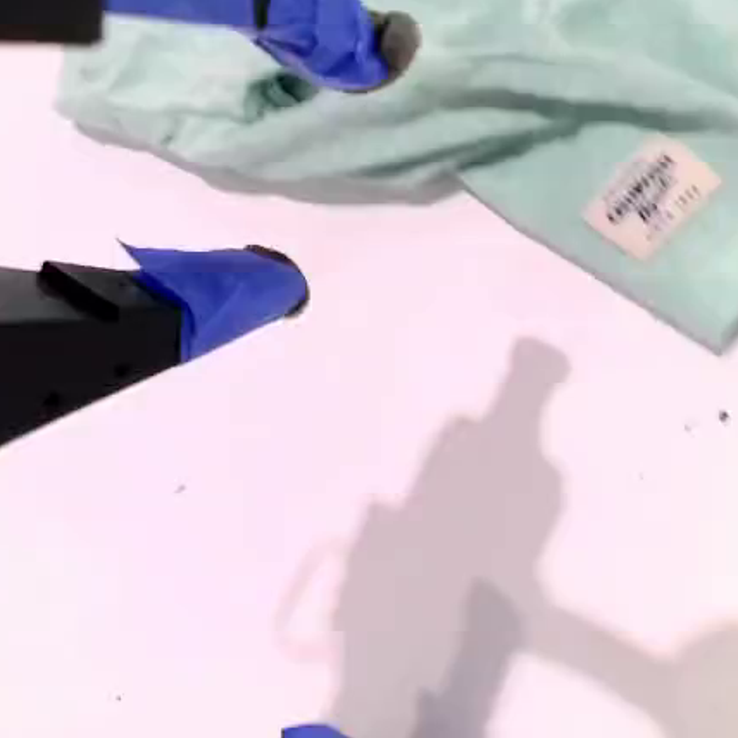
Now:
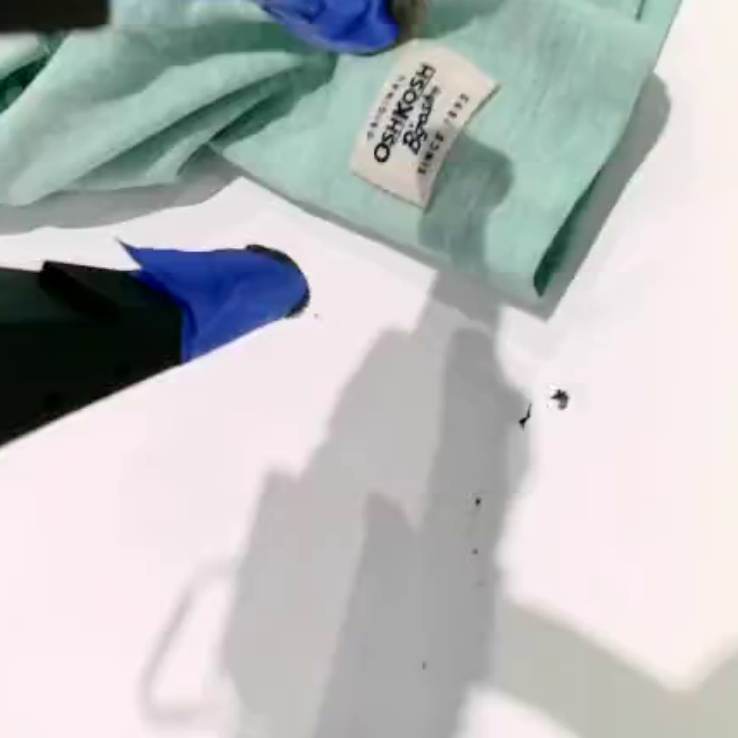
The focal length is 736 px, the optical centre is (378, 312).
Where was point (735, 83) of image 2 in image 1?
out of view
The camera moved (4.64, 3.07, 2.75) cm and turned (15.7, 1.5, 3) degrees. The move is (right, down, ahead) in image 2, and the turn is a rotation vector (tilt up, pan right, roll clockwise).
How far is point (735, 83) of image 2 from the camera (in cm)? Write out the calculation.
Same point in image 1: out of view, so can't triangulate
Depth by eye: about 13.5 cm
